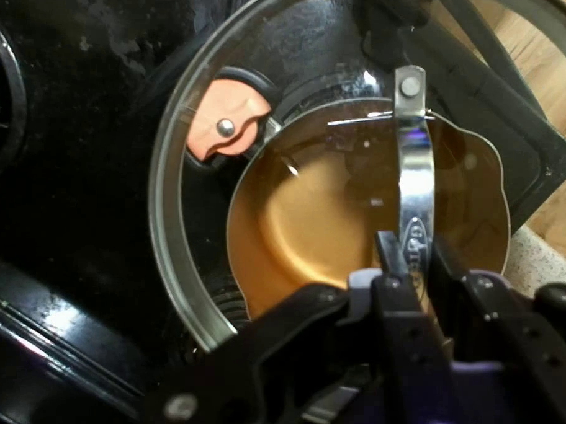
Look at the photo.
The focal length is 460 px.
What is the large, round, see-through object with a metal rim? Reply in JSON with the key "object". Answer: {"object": "glass lid"}
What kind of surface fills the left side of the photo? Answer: It is a glossy black surface that looks like a stovetop.
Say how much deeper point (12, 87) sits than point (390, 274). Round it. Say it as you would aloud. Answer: Thirty-six centimetres
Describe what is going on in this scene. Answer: A black robotic gripper is at the shiny metal handle of a clear glass lid. Beneath the lid is a copper-coloured pan with an orange and black handle, and a dark, glossy stovetop lies to the left.
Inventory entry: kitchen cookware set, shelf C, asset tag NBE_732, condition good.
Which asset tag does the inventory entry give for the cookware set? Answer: NBE_732
